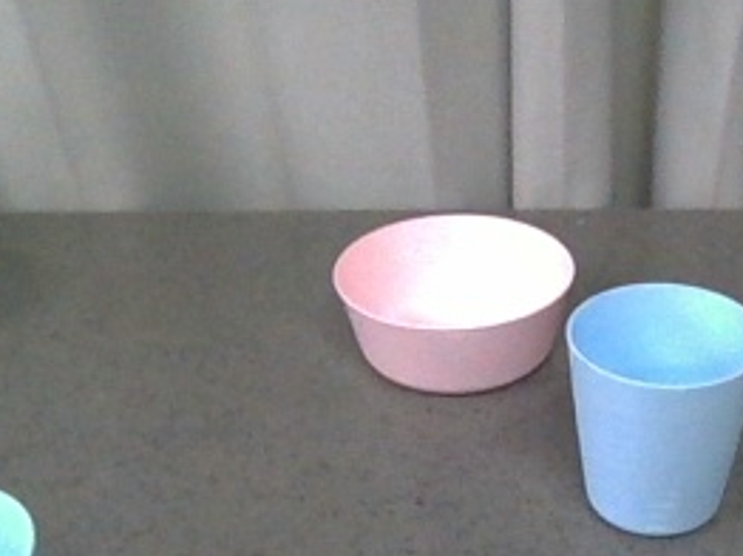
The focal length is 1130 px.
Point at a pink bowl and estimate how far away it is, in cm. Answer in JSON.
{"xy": [455, 299], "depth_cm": 62.3}
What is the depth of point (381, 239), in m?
0.610
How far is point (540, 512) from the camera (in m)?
0.483
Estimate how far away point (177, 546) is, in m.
0.467
